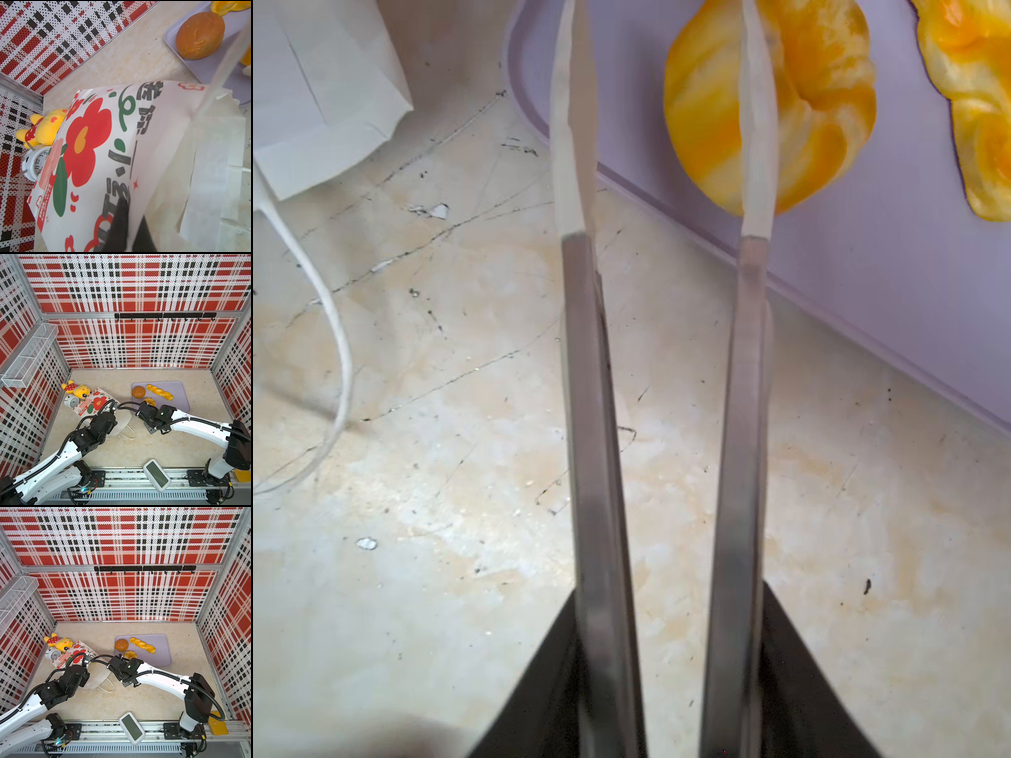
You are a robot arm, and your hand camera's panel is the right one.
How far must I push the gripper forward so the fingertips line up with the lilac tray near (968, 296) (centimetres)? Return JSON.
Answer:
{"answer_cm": 18.7}
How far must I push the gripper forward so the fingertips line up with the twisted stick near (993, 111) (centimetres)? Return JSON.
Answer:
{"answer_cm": 20.0}
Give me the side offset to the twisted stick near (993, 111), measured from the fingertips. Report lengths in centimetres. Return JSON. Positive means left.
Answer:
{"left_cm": -18.1}
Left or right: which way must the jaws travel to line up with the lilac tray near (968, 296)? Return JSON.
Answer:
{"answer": "right"}
